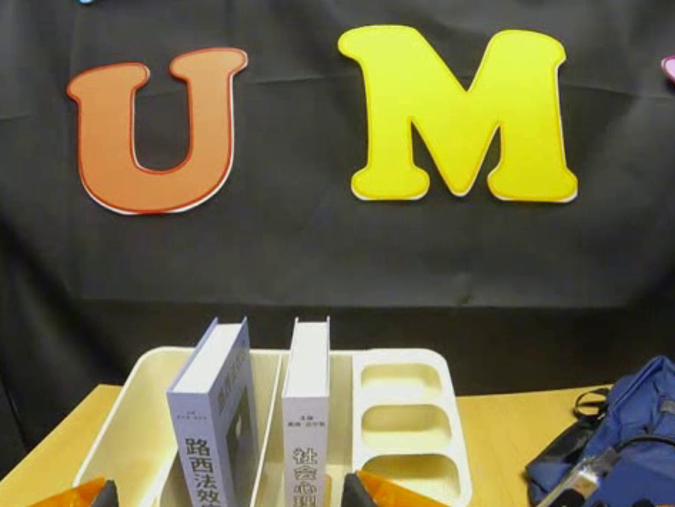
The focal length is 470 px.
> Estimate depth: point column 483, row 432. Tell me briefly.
About 583 mm from the camera.
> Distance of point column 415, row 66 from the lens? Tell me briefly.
Approximately 573 mm.
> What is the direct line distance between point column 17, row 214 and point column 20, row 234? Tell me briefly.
I get 39 mm.
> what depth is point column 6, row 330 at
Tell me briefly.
Maybe 671 mm.
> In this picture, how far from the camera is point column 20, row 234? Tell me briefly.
The depth is 615 mm.
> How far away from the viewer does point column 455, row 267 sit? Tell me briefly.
Somewhere near 633 mm.
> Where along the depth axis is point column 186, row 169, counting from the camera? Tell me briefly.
That's 602 mm.
